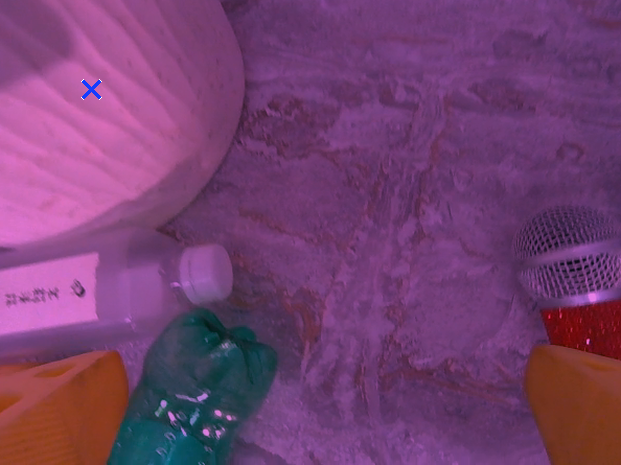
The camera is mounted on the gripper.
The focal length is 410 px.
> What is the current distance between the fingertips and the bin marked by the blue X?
137 millimetres
